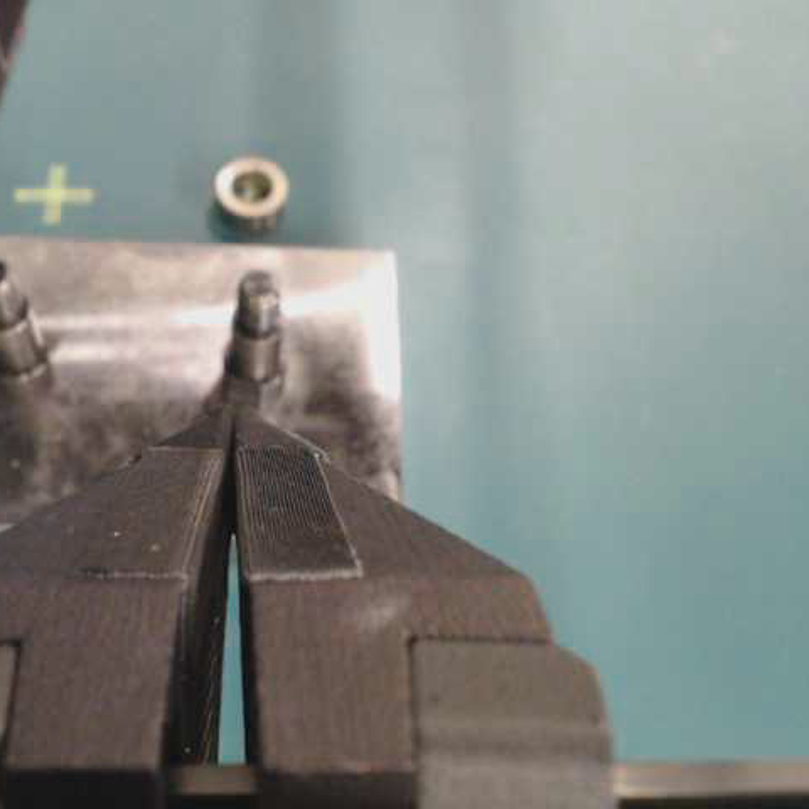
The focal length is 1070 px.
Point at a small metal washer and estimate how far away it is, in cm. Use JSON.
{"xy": [251, 184], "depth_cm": 38.1}
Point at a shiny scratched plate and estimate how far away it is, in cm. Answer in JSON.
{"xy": [132, 316], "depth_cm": 33.6}
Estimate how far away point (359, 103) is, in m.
0.41
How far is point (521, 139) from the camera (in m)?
0.40
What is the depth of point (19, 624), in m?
0.08
